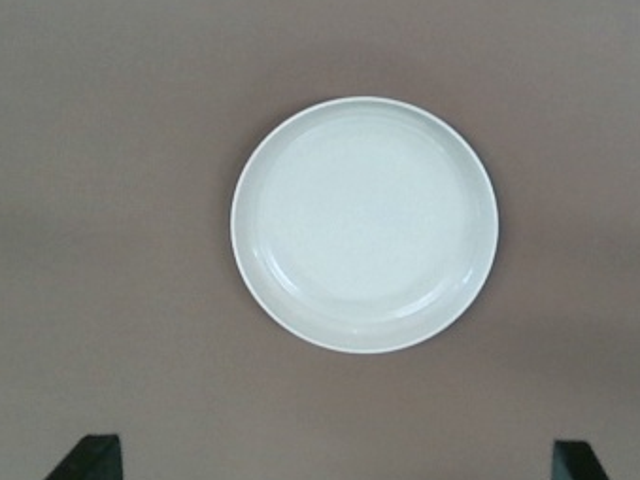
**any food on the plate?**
No, it's empty.

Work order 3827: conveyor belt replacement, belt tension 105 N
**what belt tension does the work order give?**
105 N

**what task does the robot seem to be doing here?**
The gripper seems to be positioned over a plate, possibly about to pick it up or place something on it.

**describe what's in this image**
A round, pale, glossy plate sits on a plain brownish-grey surface, with two dark gripper tips showing at the bottom corners.

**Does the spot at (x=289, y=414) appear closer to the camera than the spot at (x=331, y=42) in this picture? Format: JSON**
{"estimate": false}

